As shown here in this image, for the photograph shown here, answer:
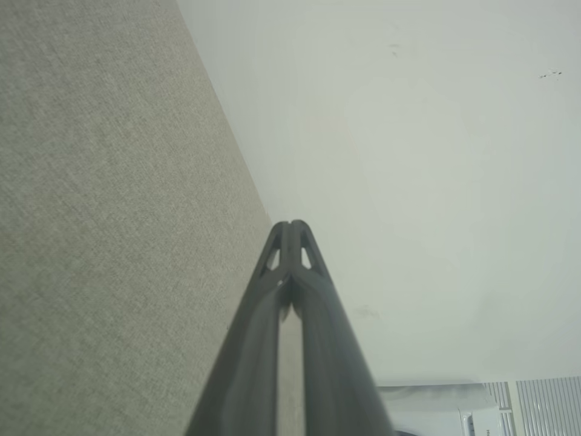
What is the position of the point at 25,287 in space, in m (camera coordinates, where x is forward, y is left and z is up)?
(0.133, 0.117, -0.031)

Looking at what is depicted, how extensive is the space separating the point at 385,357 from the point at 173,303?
1053 millimetres

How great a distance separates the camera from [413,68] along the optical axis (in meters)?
0.493

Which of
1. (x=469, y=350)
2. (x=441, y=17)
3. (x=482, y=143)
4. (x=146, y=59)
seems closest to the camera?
(x=146, y=59)

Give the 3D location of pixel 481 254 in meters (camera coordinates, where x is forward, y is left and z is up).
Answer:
(0.742, -0.492, -0.094)

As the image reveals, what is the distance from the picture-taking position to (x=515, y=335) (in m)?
0.887

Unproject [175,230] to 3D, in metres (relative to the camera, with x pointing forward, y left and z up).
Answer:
(0.235, 0.089, -0.009)

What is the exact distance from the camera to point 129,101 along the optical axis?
0.691 feet

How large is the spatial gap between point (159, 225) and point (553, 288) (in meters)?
1.005

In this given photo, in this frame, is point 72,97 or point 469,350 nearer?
point 72,97

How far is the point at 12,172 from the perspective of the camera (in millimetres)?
133

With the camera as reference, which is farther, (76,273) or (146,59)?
(146,59)

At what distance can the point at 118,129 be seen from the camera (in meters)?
0.196

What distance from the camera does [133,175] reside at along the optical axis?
0.664 ft

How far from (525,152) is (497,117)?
0.111 m

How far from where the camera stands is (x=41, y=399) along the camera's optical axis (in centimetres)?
13.4

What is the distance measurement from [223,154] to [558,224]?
79.6 cm

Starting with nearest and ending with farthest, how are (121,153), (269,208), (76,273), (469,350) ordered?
(76,273), (121,153), (269,208), (469,350)

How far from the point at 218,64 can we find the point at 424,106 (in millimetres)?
380

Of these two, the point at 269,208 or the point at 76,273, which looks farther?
the point at 269,208

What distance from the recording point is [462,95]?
1.684ft

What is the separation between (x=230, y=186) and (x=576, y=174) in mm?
725

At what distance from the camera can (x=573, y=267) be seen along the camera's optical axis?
0.732 m
